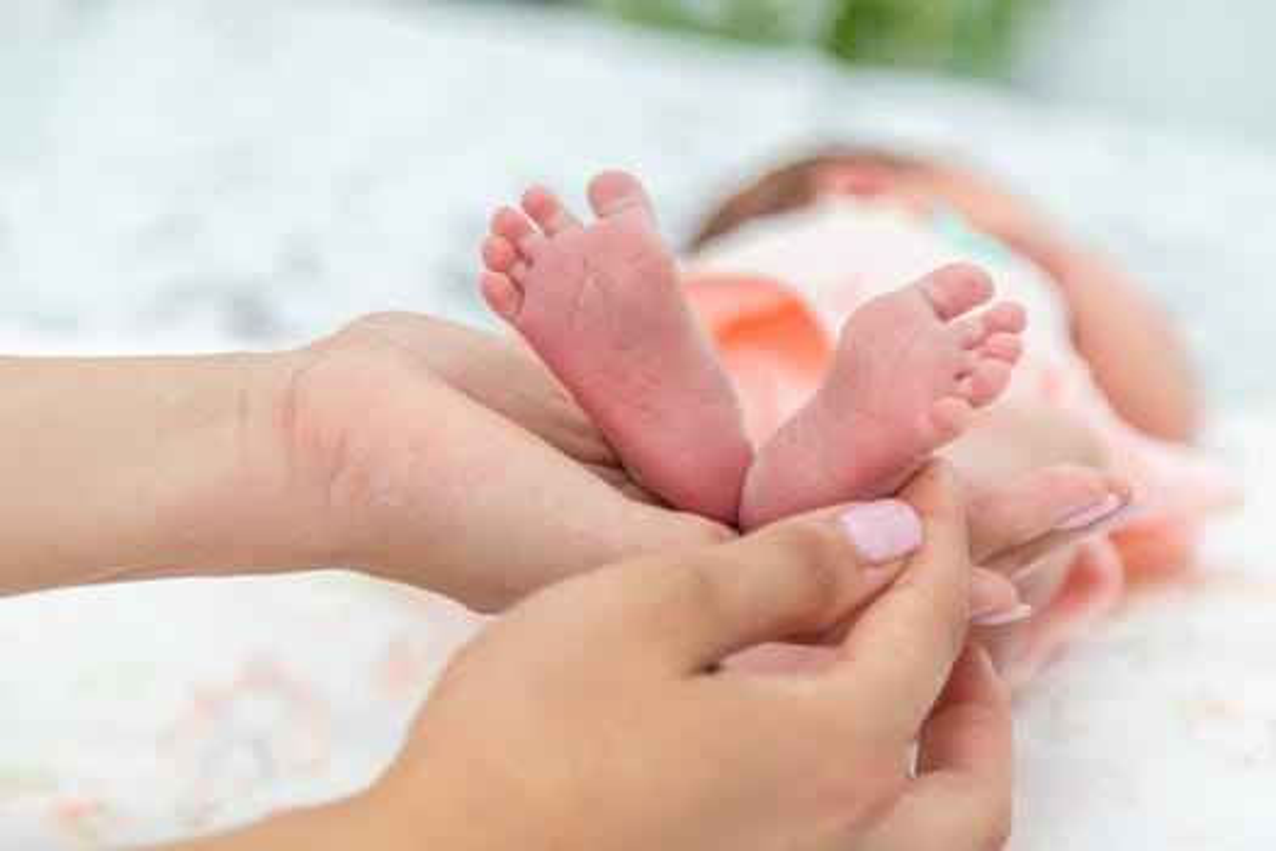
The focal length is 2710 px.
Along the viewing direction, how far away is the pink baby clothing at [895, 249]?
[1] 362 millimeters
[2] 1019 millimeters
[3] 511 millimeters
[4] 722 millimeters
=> 2
